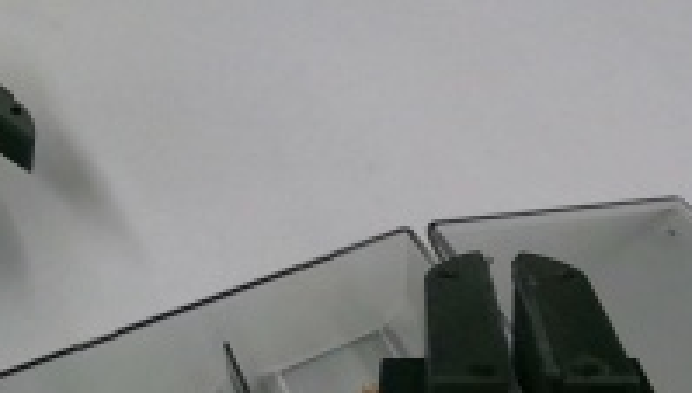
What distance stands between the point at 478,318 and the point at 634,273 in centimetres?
20.4

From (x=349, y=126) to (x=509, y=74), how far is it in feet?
0.279

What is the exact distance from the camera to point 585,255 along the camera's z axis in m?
0.275

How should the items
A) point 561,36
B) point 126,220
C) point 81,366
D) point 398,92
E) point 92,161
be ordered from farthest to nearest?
point 561,36 → point 398,92 → point 92,161 → point 126,220 → point 81,366

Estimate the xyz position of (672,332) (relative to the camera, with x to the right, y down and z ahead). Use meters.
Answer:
(0.113, 0.047, 0.248)

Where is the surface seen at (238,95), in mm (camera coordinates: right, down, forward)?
(-46, -44, 350)

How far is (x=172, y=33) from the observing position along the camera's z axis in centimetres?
38.6

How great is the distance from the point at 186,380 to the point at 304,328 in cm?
3.8

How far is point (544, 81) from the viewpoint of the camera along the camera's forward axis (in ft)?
1.164

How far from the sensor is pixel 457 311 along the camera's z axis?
88mm

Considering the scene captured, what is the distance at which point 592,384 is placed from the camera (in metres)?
0.071

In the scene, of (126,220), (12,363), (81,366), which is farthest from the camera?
(126,220)

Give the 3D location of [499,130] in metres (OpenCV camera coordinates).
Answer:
(0.068, -0.029, 0.330)

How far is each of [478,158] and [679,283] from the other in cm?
9.7

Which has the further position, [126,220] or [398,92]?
[398,92]

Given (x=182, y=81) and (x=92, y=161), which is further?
(x=182, y=81)

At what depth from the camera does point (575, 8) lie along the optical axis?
0.401 metres

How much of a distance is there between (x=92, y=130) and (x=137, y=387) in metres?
0.149

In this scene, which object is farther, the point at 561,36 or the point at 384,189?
the point at 561,36

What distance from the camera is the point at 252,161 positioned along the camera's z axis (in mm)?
318

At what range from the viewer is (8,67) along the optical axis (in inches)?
14.41

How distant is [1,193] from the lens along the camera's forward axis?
307 millimetres

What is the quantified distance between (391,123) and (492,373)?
26.5cm
